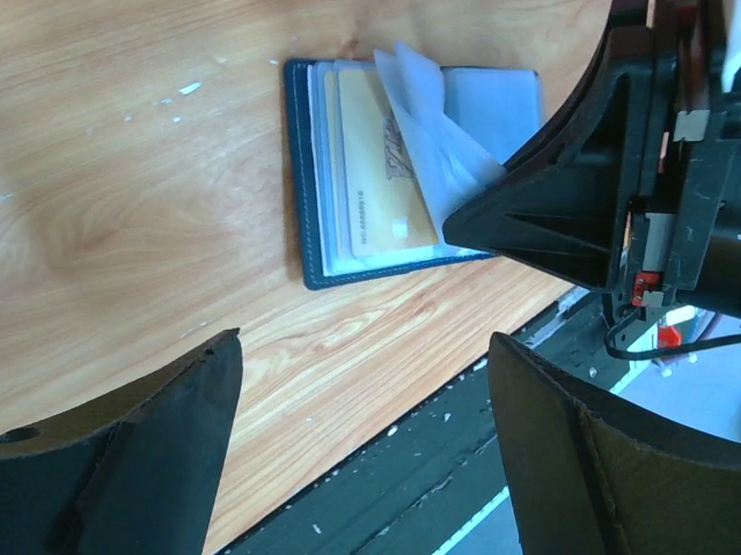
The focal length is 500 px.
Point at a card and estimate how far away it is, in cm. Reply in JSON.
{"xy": [390, 226], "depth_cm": 25.1}
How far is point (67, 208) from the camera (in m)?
0.186
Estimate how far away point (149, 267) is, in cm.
20.7
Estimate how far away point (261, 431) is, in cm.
25.6
